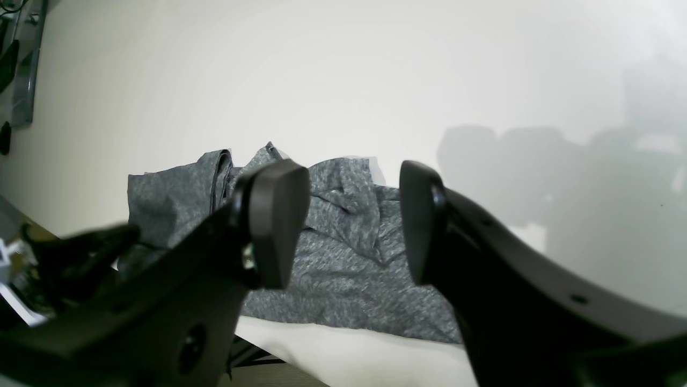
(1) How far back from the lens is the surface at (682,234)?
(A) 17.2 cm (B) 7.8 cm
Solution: A
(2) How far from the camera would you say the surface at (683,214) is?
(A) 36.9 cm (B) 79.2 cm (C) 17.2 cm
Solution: C
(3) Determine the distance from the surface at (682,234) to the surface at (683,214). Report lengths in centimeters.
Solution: 1.2 cm
